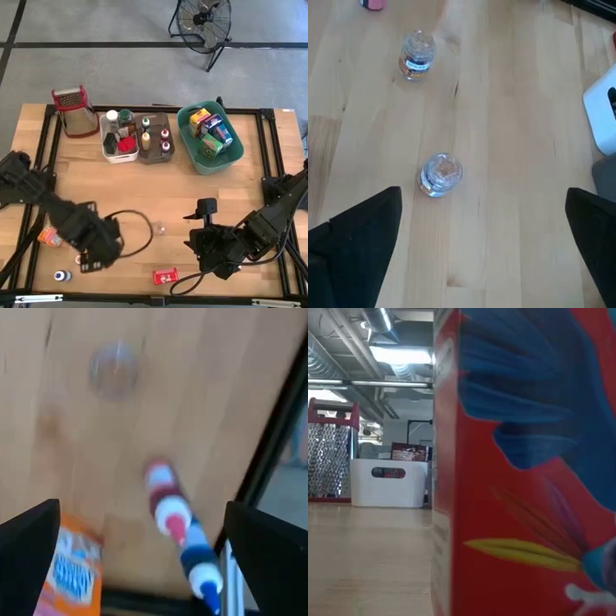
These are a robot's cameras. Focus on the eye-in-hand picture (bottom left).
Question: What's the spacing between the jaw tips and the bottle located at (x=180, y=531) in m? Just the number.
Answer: 0.111

